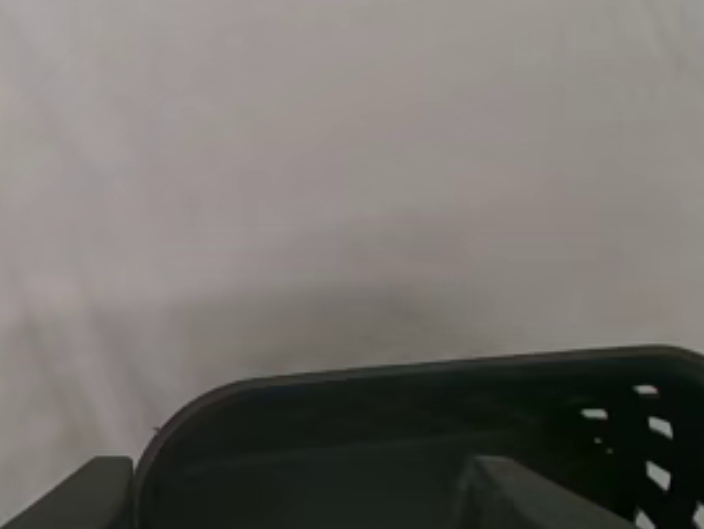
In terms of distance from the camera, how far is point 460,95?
0.28 meters

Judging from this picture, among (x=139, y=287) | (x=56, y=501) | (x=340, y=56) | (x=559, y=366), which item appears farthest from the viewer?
(x=340, y=56)

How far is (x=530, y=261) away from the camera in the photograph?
0.877ft

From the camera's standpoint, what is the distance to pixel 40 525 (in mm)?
81

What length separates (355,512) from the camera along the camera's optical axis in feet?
0.77

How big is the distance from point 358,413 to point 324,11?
116 millimetres

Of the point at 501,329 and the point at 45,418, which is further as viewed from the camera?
the point at 501,329

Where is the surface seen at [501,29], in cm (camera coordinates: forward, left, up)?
(28.9, -3.9, 6.3)

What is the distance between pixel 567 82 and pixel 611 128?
0.056 feet

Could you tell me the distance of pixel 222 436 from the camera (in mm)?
208

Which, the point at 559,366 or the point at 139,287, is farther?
the point at 139,287

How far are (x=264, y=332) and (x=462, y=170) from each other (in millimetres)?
69

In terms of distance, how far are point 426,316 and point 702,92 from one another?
0.350ft

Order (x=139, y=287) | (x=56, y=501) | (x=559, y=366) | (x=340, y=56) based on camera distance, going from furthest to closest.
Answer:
1. (x=340, y=56)
2. (x=139, y=287)
3. (x=559, y=366)
4. (x=56, y=501)

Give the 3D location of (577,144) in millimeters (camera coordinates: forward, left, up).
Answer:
(283, -58, 31)

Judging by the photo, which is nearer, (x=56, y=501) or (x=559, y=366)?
(x=56, y=501)

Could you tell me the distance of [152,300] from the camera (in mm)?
238

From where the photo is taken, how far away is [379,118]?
0.886ft

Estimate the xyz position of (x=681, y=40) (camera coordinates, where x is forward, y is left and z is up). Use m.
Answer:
(0.303, -0.090, 0.061)

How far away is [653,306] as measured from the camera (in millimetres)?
272

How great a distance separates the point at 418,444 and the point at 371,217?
0.06 metres

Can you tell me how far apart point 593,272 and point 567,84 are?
5.3cm

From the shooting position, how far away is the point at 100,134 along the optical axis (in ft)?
0.81
